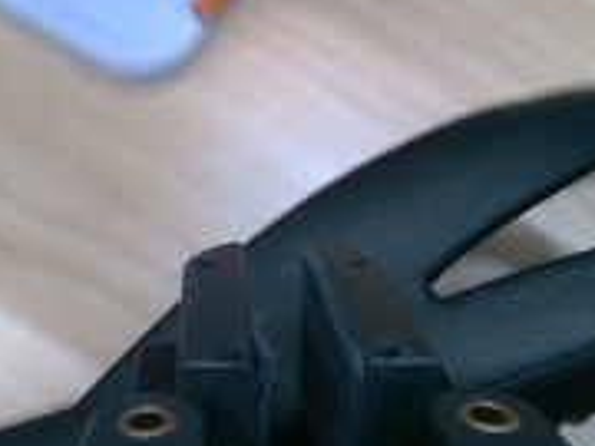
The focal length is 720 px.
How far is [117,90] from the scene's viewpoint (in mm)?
233

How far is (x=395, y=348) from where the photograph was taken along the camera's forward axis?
79 mm

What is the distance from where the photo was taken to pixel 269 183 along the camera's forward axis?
23.2cm

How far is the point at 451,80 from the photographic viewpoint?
258 mm

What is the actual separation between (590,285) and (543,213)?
0.423 ft

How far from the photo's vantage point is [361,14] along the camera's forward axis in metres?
0.261

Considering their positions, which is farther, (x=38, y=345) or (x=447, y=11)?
(x=447, y=11)

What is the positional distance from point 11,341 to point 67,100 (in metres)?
0.081

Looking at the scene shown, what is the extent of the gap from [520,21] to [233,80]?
0.109m

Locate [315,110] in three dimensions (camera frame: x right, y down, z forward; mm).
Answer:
(5, -37, 244)

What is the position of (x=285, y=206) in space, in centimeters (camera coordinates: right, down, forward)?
(-0.4, -0.5, 23.0)

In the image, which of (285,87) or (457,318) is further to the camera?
(285,87)

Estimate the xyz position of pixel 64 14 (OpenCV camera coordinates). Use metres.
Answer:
(-0.077, -0.068, 0.231)

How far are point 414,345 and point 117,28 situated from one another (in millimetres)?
185

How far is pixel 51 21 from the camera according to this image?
0.229 m

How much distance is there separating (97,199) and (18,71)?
5.3cm

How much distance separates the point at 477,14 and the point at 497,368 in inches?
7.40

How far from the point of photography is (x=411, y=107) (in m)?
0.251

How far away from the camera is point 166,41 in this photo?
0.231m

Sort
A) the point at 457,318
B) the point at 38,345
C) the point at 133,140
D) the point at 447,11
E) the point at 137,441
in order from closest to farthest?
the point at 137,441 < the point at 457,318 < the point at 38,345 < the point at 133,140 < the point at 447,11

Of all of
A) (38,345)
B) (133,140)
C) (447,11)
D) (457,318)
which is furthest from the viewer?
(447,11)

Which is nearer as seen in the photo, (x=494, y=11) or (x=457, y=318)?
(x=457, y=318)

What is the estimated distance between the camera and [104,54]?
0.226 meters
